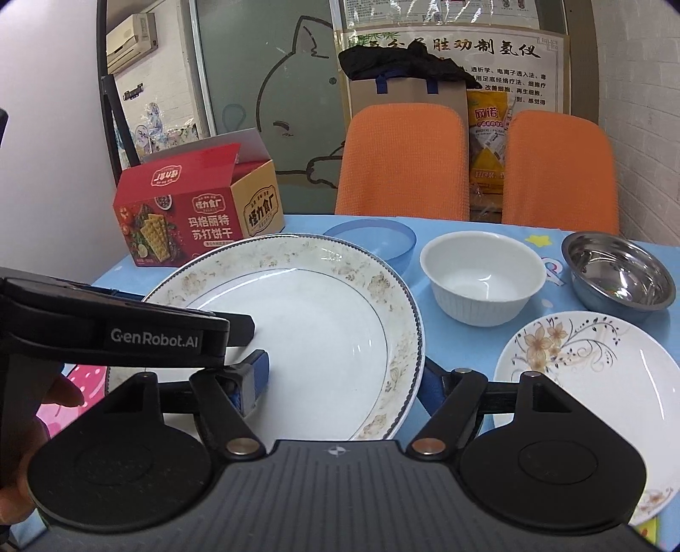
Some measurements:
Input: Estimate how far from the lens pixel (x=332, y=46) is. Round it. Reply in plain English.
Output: Looking through the camera, pixel (x=332, y=46) is about 110 cm away.
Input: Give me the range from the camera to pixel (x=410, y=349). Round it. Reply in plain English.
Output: The distance between the lens and pixel (x=410, y=349) is 12 cm.
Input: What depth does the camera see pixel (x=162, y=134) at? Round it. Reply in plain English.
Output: From the viewpoint of this photo, pixel (x=162, y=134) is 163 cm away.
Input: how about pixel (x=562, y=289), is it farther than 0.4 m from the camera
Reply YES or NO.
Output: NO
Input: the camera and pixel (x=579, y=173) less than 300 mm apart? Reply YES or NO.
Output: NO
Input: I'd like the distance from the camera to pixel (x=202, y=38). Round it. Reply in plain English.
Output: Relative to the camera, pixel (x=202, y=38) sits at a depth of 120 cm.
